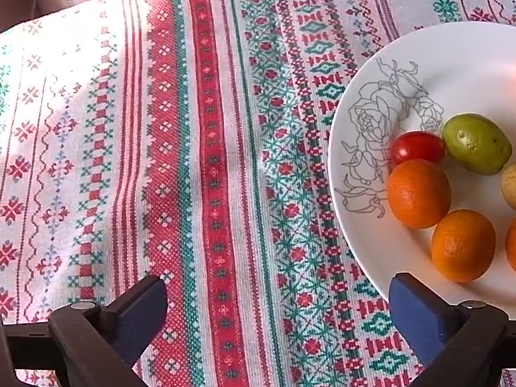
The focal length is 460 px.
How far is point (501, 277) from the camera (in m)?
0.191
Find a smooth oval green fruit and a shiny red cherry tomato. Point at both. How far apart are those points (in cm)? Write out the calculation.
Smooth oval green fruit: at (477, 143), depth ≈ 20.4 cm
Shiny red cherry tomato: at (408, 146), depth ≈ 21.2 cm
Gap in the image plane ≈ 3.3 cm
Depth gap = 21.2 − 20.4 = 0.8 cm
Straight-line distance = √(gap in the image plane² + depth gap²) = √(3.3² + 0.8²) = 3.4 cm
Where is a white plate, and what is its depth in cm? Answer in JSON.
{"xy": [442, 71], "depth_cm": 24.8}
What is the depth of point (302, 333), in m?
0.195
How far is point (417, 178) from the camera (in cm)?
19.1
